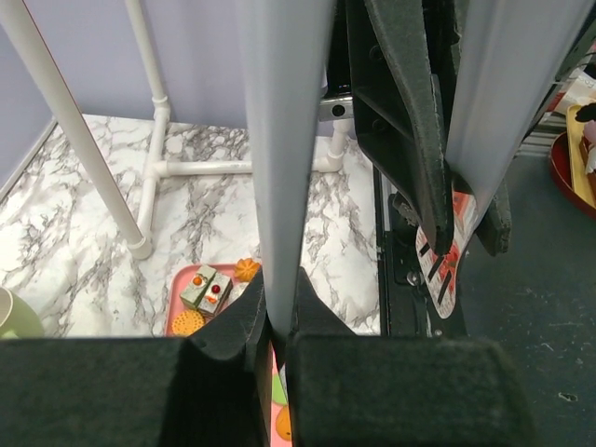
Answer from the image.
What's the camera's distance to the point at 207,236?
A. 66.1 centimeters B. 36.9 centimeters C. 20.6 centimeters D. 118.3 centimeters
A
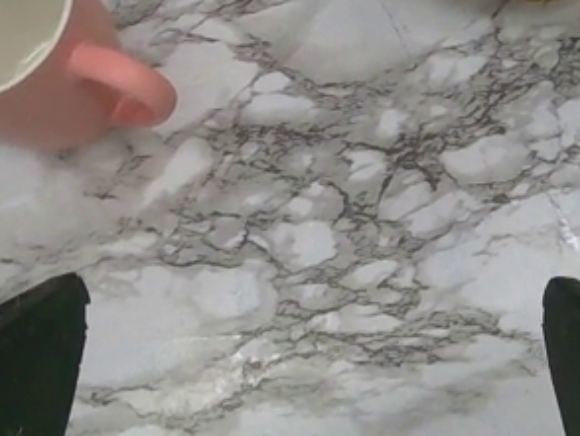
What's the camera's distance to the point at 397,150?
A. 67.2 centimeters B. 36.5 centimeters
B
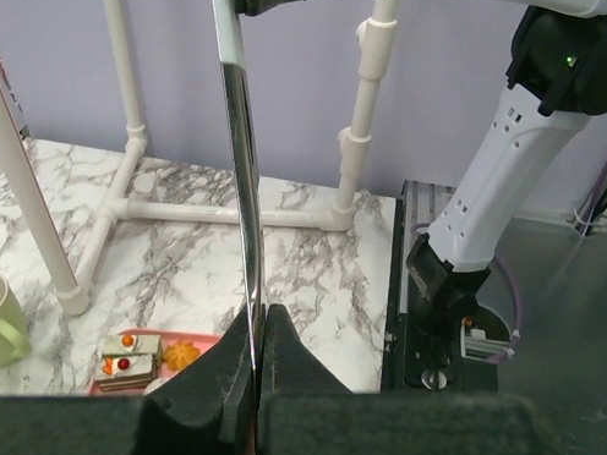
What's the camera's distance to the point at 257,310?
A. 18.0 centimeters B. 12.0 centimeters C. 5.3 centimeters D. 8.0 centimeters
B
